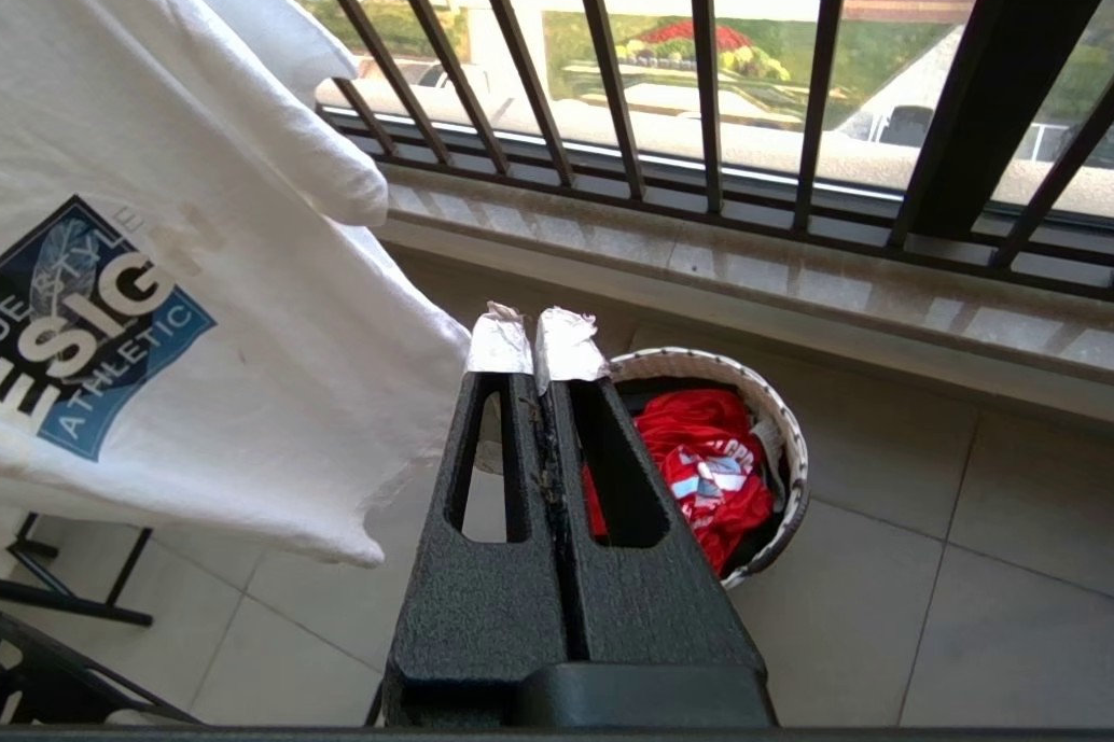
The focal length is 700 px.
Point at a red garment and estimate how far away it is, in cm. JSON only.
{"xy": [690, 422], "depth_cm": 99.0}
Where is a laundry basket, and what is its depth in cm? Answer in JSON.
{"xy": [690, 368], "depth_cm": 104.0}
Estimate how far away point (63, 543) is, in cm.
163.0
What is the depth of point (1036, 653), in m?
0.990
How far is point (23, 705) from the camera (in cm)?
54.9
